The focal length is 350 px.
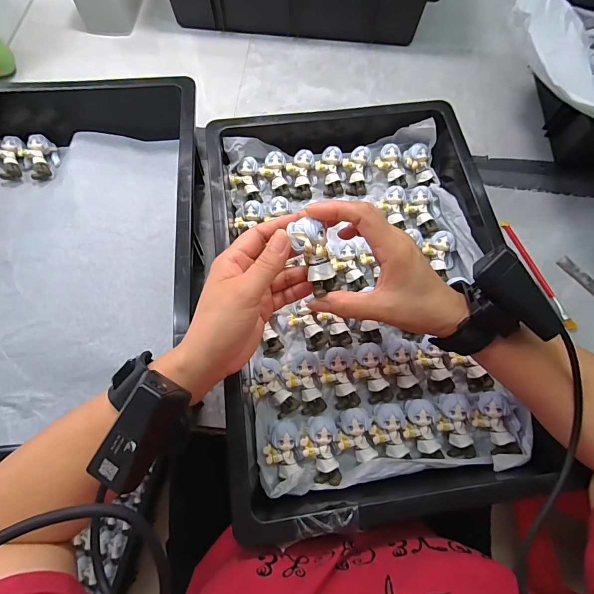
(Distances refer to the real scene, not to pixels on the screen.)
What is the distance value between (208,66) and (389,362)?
56.2 cm

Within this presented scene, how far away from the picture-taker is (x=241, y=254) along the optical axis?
0.890 ft

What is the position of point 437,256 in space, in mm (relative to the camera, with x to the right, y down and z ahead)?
(170, -49, 423)

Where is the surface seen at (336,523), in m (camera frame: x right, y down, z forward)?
(0.032, 0.185, 0.285)

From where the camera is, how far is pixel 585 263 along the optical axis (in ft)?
1.51

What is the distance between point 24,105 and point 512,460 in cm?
76.2

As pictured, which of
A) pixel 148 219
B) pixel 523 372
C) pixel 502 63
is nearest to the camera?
pixel 523 372

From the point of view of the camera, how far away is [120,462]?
0.673ft

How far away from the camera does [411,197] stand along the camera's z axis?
45.3 cm

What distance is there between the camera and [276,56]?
1.981 feet

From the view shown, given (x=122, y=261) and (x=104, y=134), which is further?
(x=104, y=134)

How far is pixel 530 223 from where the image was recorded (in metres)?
0.49

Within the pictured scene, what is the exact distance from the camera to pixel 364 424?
0.35m

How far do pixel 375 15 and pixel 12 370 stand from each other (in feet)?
2.36

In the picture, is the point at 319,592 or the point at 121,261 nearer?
the point at 319,592

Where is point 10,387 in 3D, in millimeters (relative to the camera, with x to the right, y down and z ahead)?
(-329, 104, 403)

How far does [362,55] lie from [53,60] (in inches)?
20.80

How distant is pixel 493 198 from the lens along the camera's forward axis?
0.51m

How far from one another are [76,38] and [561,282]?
2.857 ft

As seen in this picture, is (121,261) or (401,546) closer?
(401,546)

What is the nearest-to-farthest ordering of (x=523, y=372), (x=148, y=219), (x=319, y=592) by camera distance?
(x=319, y=592)
(x=523, y=372)
(x=148, y=219)

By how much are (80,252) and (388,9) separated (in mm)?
589

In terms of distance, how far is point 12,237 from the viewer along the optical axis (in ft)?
1.51
